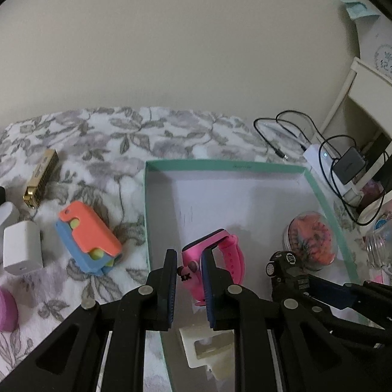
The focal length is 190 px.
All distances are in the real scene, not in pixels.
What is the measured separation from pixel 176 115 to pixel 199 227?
21.2 centimetres

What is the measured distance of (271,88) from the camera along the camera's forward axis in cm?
33.9

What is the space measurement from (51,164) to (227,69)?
34.4 cm

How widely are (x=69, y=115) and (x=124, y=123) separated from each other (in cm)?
12.1

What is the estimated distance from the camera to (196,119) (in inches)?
11.95

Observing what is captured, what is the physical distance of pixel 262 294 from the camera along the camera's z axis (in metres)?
0.15

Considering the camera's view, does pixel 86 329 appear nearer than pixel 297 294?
Yes

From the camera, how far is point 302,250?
0.16 meters

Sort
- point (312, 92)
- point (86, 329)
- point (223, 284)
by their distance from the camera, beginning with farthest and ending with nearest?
1. point (312, 92)
2. point (223, 284)
3. point (86, 329)

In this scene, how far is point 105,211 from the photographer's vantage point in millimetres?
166

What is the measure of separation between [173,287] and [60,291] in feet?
0.37

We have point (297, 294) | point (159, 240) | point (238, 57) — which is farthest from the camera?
point (238, 57)

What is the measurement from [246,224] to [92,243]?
0.491 ft

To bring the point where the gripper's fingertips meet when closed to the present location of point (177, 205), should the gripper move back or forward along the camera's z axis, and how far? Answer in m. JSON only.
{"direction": "forward", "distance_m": 0.058}

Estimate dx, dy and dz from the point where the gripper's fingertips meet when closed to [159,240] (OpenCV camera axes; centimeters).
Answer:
(-2.6, -0.3, 3.1)

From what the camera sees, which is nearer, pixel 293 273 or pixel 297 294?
pixel 297 294

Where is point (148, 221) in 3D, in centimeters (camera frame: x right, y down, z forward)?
(-4.4, 2.3, 16.7)

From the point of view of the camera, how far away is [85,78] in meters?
0.26

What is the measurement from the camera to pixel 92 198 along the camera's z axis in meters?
0.17

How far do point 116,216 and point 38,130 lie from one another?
25.0 cm

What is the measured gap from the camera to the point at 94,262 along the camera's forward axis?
0.12 meters

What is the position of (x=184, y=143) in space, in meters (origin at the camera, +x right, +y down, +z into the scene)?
(-0.016, -0.073, 0.251)

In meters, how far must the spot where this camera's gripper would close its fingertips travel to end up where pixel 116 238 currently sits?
0.06

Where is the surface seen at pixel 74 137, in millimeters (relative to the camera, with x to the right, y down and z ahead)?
(-179, -90, 223)

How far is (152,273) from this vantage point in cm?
8.9

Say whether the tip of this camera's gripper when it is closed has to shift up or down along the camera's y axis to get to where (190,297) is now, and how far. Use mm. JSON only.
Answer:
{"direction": "down", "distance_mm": 39}

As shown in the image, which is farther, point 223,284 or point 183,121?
point 183,121
